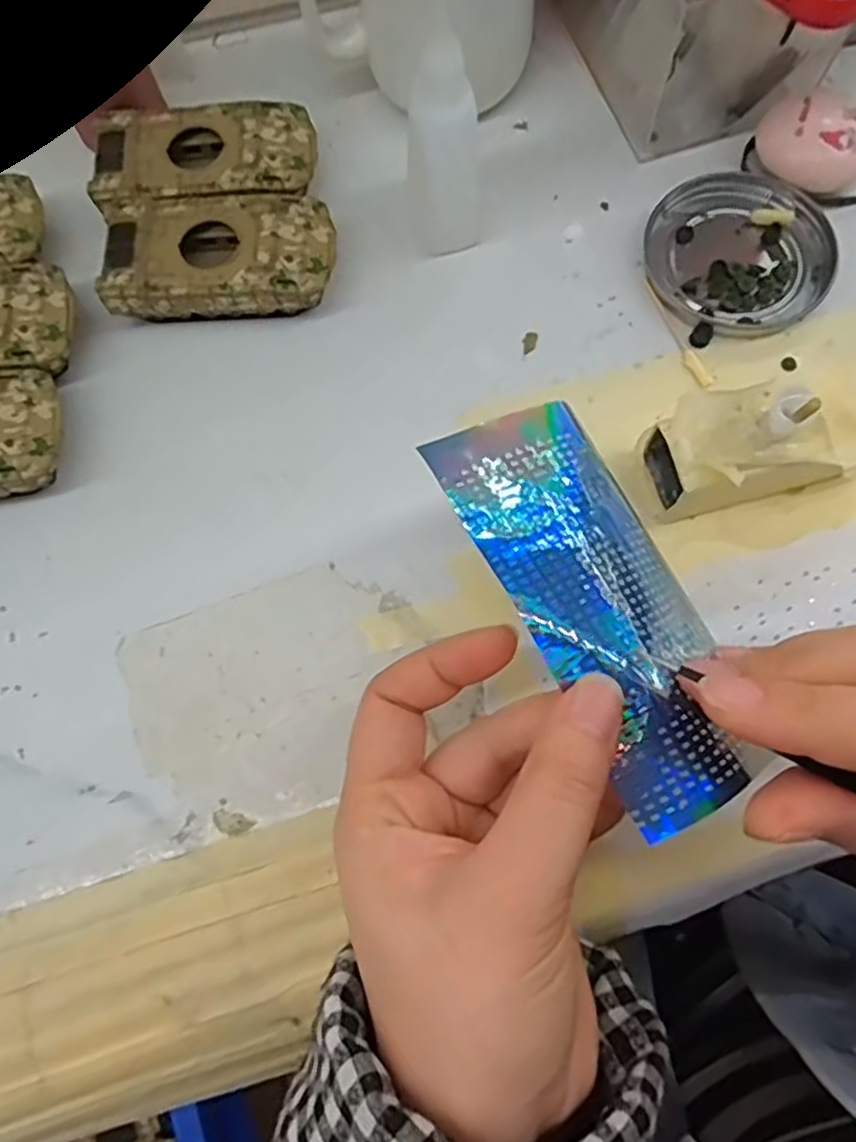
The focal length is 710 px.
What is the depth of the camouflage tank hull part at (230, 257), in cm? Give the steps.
Edges: (102, 265), (336, 256)
Actual size ≈ 10.2 cm
Size in pixels = √((336 - 102)² + (265 - 256)²) = 234 px
Distance = focal length × actual size / size in pixels = 710 × 10.2 / 234 = 30.9 cm
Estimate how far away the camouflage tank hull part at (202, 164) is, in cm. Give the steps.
Edges: (94, 164), (316, 141)
Actual size ≈ 10.1 cm
Size in pixels = √((316 - 94)² + (164 - 141)²) = 223 px
Distance = focal length × actual size / size in pixels = 710 × 10.1 / 223 = 32.2 cm
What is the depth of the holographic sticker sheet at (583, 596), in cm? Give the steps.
Edges: (493, 419), (718, 808)
Actual size ≈ 12.4 cm
Size in pixels = √((718 - 493)² + (808 - 419)²) = 449 px
Distance = focal length × actual size / size in pixels = 710 × 12.4 / 449 = 19.6 cm
